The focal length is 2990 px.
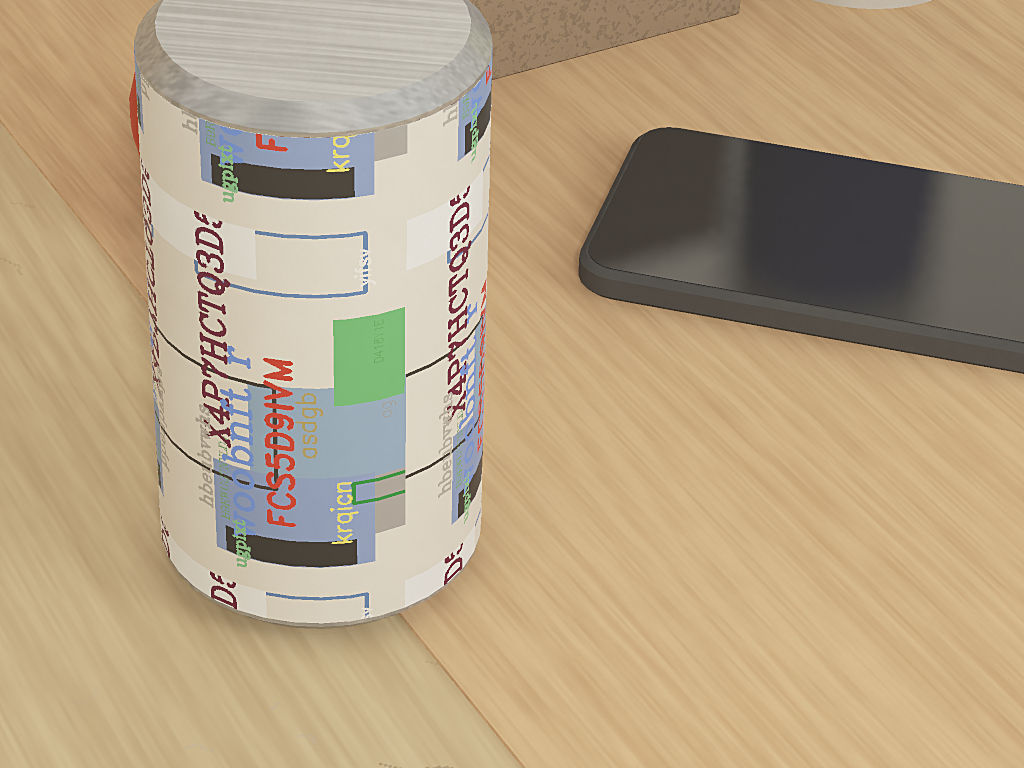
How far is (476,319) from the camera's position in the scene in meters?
0.57

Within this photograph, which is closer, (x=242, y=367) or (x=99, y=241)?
(x=242, y=367)

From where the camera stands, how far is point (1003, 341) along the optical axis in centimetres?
67.1

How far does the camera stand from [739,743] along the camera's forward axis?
574mm

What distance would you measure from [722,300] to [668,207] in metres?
0.04

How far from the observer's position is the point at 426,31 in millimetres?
547

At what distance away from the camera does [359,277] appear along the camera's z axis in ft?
1.79

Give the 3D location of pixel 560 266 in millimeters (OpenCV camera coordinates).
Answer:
(11, -28, 705)

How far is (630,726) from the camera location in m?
0.58

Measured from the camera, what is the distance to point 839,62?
787mm

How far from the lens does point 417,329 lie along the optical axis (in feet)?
1.83

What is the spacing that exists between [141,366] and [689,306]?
12.6cm

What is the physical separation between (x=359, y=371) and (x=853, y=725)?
0.389 ft

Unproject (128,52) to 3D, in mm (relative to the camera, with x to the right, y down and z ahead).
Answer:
(-100, -87, 782)

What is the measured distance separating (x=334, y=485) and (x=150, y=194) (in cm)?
6.6

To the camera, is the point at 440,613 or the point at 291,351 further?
the point at 440,613

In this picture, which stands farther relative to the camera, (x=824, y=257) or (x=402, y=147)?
(x=824, y=257)

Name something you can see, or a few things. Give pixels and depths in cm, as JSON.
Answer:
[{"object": "can", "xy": [317, 297], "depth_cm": 54.5}]
